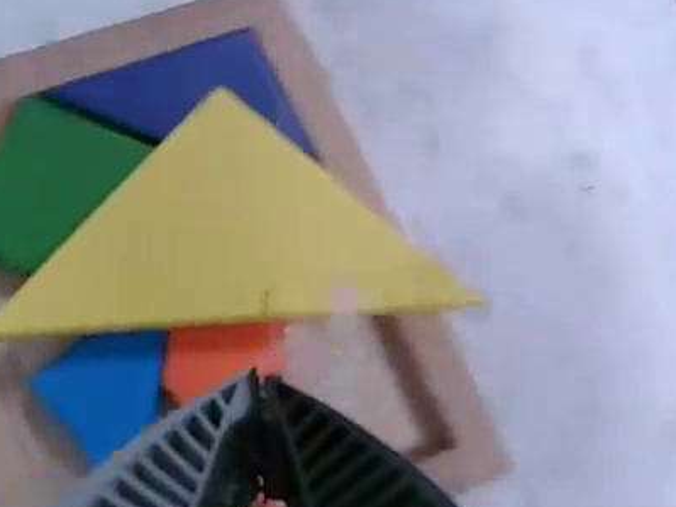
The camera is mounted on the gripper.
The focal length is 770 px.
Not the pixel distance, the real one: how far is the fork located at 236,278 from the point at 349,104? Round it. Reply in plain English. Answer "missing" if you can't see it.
missing
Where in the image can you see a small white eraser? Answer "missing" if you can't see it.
missing
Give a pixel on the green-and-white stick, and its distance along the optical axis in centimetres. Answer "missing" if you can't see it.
missing
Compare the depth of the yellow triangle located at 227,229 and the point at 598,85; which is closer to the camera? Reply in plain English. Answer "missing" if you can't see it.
Closer: the yellow triangle located at 227,229
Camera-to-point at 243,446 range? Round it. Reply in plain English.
Maybe 11 cm.
